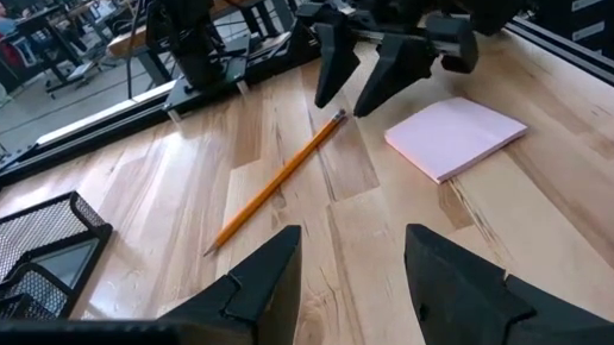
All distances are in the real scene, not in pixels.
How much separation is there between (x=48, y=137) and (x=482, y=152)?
0.709 metres

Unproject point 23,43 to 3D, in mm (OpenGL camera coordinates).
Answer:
(-3433, 1562, -4813)

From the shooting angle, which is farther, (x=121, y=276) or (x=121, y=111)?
(x=121, y=111)

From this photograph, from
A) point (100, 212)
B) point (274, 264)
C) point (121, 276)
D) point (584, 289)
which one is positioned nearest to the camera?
point (274, 264)

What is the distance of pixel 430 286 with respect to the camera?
8.6cm

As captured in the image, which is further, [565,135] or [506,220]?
[565,135]

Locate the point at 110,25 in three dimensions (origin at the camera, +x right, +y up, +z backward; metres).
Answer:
(-2.563, 1.915, -5.143)

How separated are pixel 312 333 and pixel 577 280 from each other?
141 mm

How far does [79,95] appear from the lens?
4.367 m

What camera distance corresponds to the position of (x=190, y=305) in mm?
62

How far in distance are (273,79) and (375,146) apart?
0.268m

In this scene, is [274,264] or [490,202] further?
[490,202]

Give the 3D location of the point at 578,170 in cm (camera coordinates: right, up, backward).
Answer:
(17.0, 0.1, -23.1)

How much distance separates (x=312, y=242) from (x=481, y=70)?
235mm

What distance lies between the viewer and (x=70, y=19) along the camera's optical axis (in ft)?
16.266

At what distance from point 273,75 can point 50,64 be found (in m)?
5.549

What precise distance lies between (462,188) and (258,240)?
15.3 centimetres

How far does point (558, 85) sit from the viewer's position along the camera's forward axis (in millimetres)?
300

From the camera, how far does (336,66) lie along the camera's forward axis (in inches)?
14.74

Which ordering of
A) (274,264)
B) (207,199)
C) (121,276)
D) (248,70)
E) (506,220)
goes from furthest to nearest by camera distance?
(248,70) > (207,199) > (121,276) > (506,220) > (274,264)

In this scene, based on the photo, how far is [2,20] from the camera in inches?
181.40

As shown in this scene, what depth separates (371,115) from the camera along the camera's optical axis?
0.374 m

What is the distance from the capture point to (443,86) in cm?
36.6
